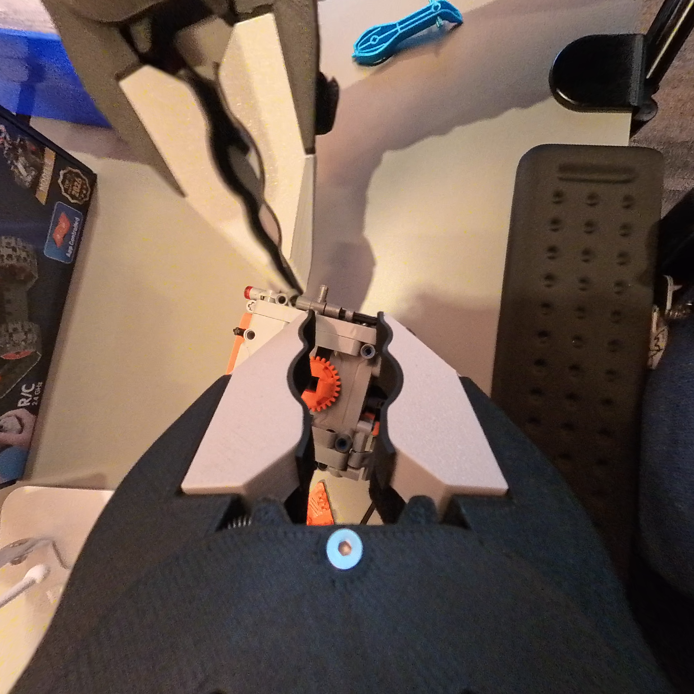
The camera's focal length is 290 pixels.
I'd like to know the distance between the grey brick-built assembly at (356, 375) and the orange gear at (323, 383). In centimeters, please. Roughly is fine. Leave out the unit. 2
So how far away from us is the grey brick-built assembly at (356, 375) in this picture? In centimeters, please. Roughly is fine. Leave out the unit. 15
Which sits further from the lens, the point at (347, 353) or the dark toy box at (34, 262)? dark toy box at (34, 262)
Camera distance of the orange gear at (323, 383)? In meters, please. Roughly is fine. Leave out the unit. 0.15
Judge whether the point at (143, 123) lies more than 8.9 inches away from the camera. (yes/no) No
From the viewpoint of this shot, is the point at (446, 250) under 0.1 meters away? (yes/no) No
